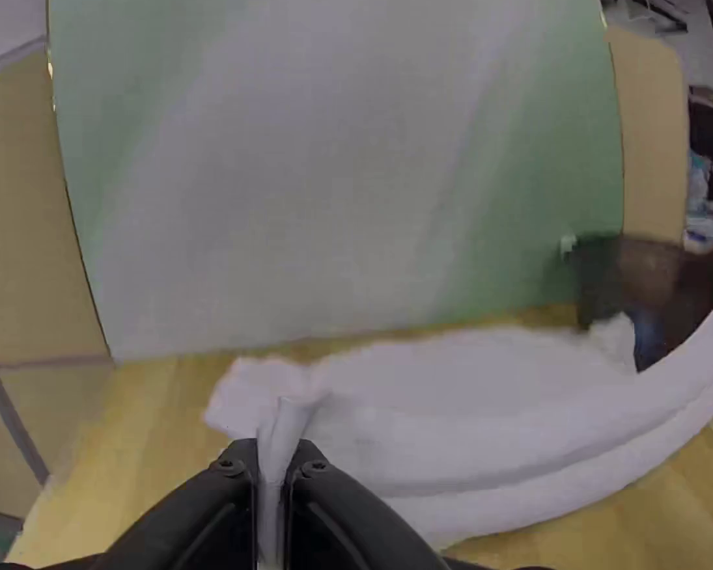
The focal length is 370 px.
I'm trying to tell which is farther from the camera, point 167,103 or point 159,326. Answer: point 159,326
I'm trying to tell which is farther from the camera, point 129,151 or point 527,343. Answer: point 527,343
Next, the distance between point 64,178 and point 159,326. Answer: approximately 33.2 cm
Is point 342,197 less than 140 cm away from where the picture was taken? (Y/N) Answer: Y
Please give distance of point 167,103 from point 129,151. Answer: approximately 10.4 cm
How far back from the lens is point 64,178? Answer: approximately 49.0 cm
